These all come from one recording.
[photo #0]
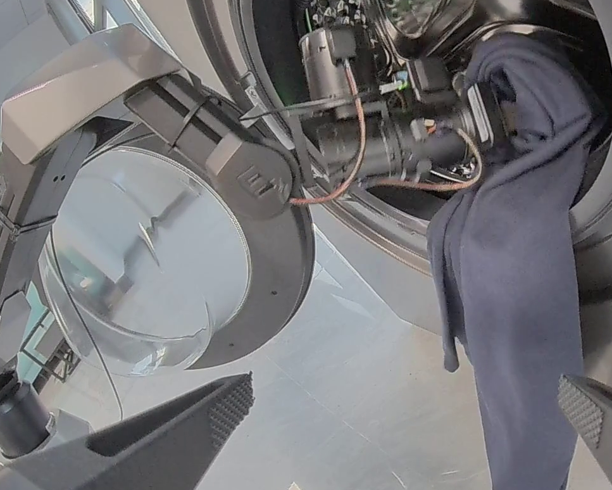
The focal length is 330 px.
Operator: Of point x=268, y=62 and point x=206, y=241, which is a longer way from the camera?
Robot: Point x=206, y=241
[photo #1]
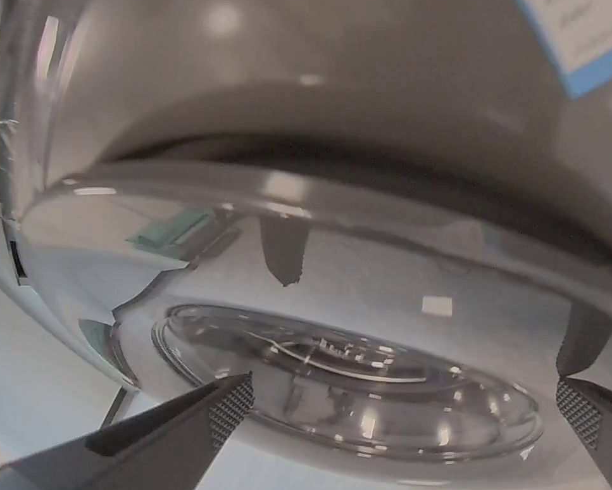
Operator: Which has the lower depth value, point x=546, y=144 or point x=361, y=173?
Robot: Point x=546, y=144
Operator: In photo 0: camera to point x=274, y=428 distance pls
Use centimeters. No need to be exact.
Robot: Roughly 72 cm
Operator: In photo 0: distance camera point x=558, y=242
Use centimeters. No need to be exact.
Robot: Roughly 18 cm
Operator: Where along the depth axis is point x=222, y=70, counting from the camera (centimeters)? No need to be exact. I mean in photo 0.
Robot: Roughly 34 cm
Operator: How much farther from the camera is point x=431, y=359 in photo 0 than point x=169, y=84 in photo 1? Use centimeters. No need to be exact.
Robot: 48 cm
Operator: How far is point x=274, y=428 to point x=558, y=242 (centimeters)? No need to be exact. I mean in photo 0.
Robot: Roughly 73 cm
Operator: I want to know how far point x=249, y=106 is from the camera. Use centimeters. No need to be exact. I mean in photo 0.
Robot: Roughly 37 cm
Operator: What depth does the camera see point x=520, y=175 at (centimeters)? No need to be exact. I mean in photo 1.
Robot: Roughly 8 cm
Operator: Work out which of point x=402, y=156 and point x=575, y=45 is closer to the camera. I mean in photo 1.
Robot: Point x=575, y=45
